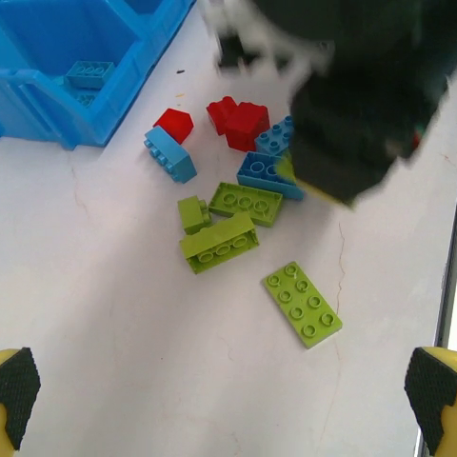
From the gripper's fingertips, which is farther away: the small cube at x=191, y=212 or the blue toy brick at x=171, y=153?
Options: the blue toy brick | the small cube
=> the blue toy brick
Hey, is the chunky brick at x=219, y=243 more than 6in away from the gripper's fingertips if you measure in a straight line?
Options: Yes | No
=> Yes
